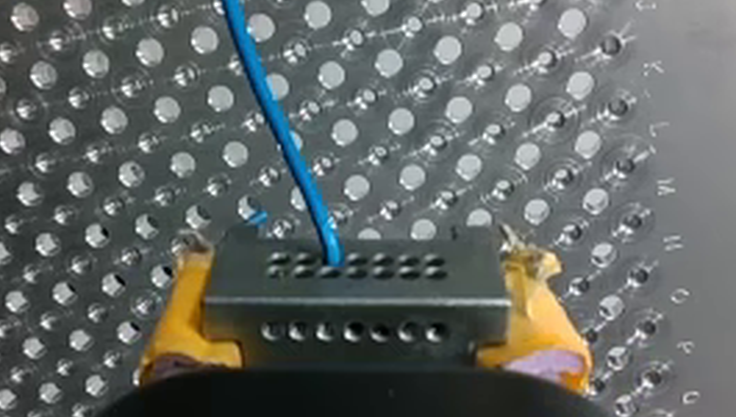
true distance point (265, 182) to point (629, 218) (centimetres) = 12.8
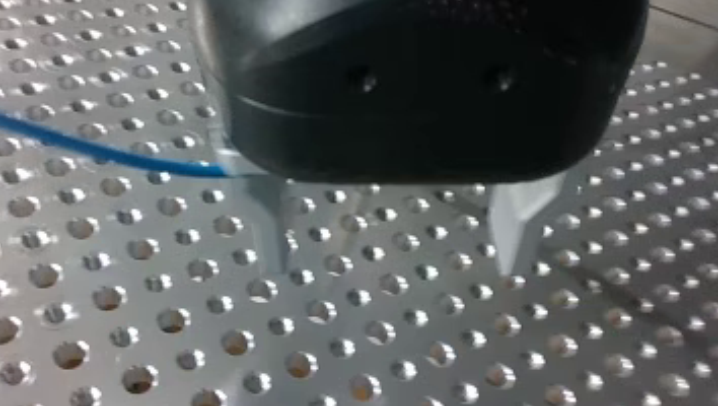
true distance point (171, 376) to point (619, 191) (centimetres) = 19.8
